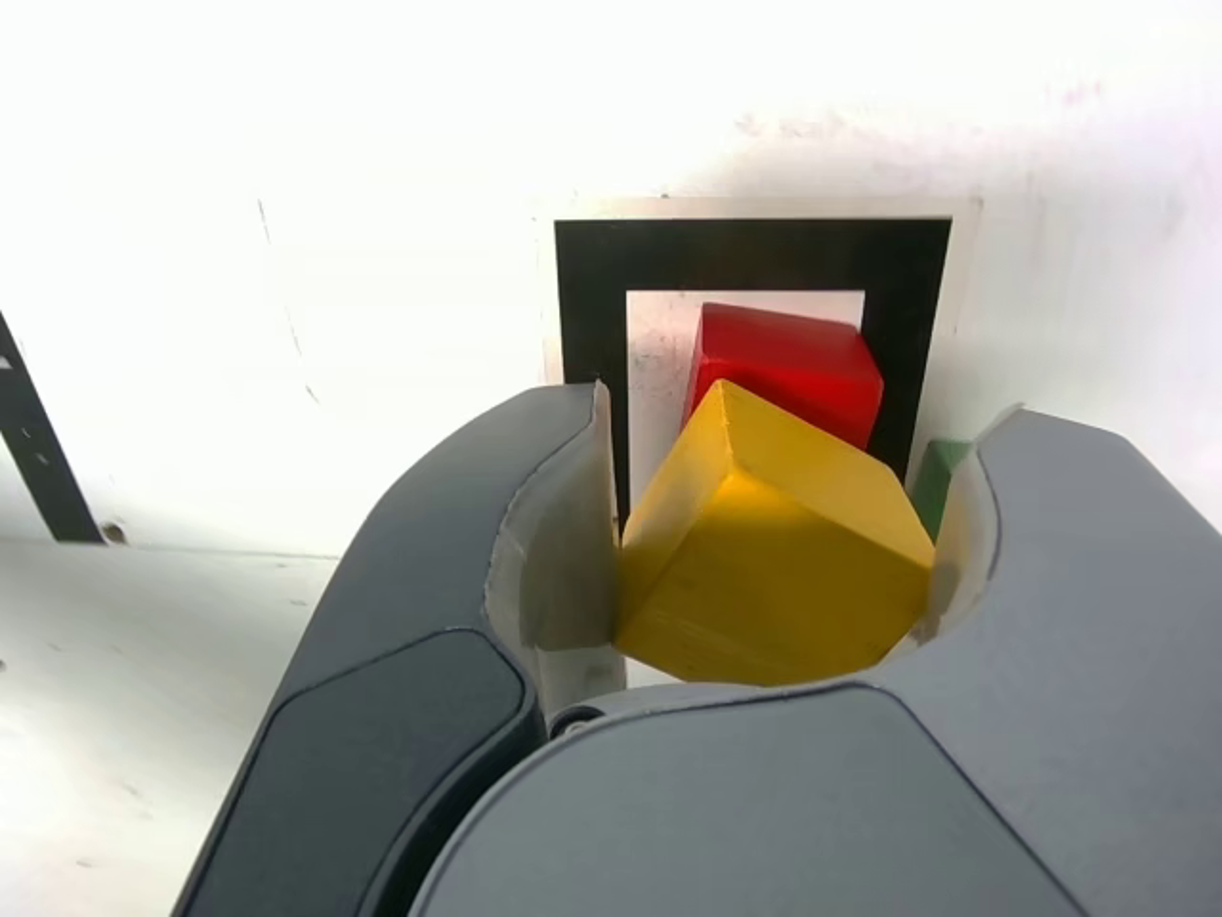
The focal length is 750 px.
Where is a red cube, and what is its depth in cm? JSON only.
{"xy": [812, 367], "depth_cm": 16.4}
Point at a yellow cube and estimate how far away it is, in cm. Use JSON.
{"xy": [778, 554], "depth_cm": 11.3}
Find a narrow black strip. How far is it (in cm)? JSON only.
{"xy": [27, 430], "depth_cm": 24.2}
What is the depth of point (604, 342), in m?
0.204
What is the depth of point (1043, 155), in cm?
17.0
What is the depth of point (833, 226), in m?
0.183
